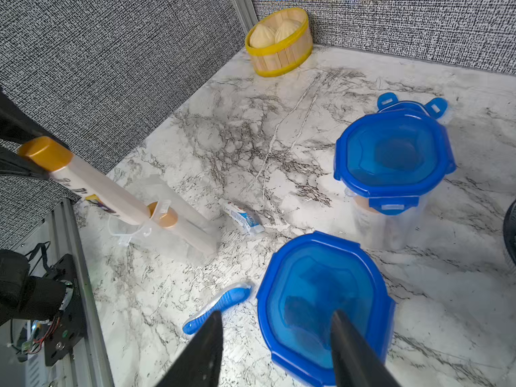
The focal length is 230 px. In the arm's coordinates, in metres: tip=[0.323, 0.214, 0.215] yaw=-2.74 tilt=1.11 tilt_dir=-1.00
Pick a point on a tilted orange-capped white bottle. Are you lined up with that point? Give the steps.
Tilted orange-capped white bottle: pixel (103, 189)
Where the gripper would land if it went straight down: (309, 338)
Offset right in the picture ≈ -0.185 m
Offset up in the picture ≈ 0.115 m
Picture right, in the arm's axes = (cos(yaw), sin(yaw)) = (cos(-2.74), sin(-2.74)) = (-0.920, -0.391)
Picture up, in the arm's axes = (-sin(yaw), cos(yaw)) = (0.391, -0.920)
Move = offset right × picture right + offset up × picture up = -0.185 × (-0.920, -0.391) + 0.115 × (0.391, -0.920) = (0.215, -0.033) m
Target = tip + move = (0.323, 0.214) + (0.215, -0.033) = (0.538, 0.181) m
Length of the move = √(0.215² + (-0.033)²) = 0.218 m
Lined up (within 0.02 m)? 0.218 ≥ 0.02, so no
